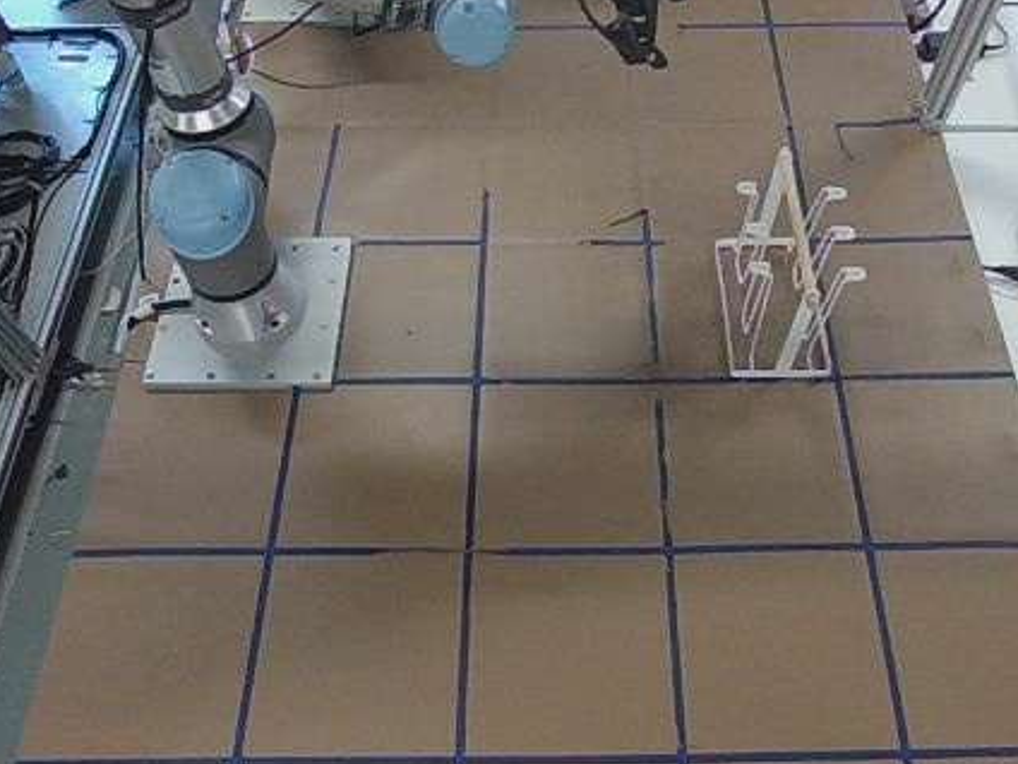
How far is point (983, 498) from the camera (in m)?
1.086
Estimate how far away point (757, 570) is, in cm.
104.8
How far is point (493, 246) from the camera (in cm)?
129.6
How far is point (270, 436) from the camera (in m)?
1.145
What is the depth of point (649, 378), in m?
1.181
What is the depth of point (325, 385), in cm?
118.0
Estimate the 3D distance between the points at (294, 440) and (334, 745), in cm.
38.7
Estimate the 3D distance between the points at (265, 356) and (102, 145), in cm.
152.2
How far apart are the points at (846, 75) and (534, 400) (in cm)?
80.5
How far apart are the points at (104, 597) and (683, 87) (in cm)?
113.4
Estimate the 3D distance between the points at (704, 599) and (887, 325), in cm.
48.0
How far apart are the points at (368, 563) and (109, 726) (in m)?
0.322
